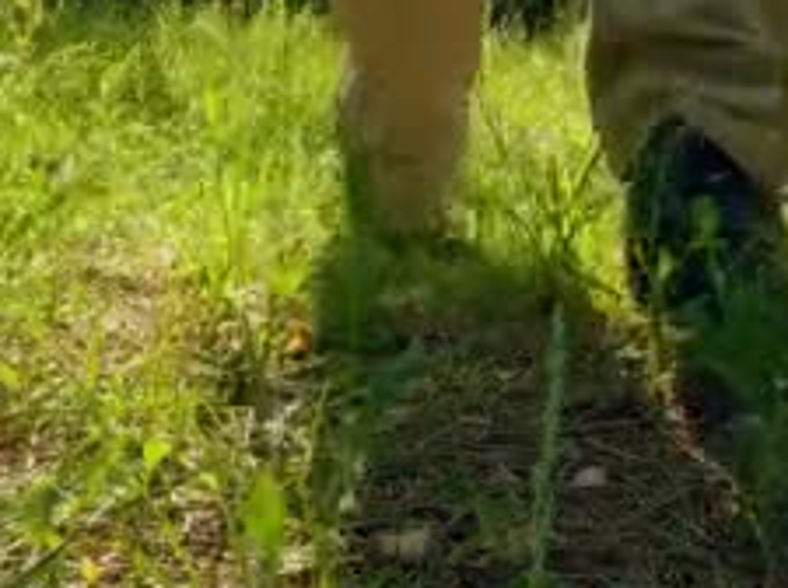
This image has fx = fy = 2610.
Prompt: What's the black boot near (x=698, y=225)'s width?
(1) 0.12 m
(2) 0.24 m
Response: (1) 0.12 m

Prompt: distance camera the black boot near (x=698, y=225)
(1) 1.97 m
(2) 3.96 m
(3) 2.80 m
Response: (1) 1.97 m

